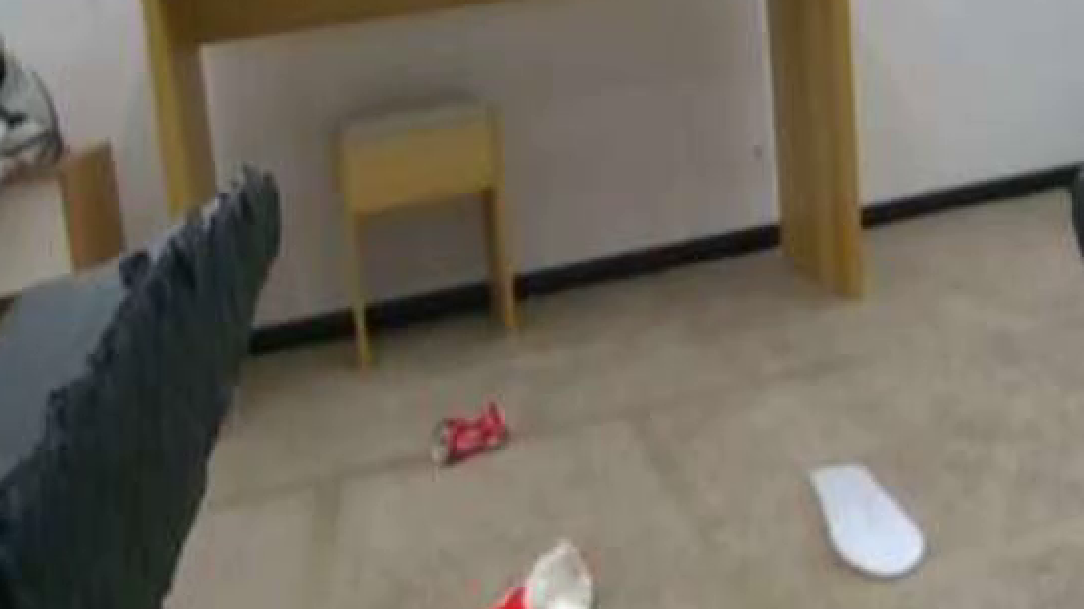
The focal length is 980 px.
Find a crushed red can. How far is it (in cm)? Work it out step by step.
Location: (463, 437)
Edge pixels: (434, 448), (503, 420)
Size in the image = √((503 − 434)² + (448 − 420)²) = 74 px
Actual size ≈ 12.0 cm
Depth = focal length × actual size / size in the image = 980 × 12.0 / 74 = 158.9 cm
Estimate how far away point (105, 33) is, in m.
2.189
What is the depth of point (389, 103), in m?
2.325
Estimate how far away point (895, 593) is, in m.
1.165
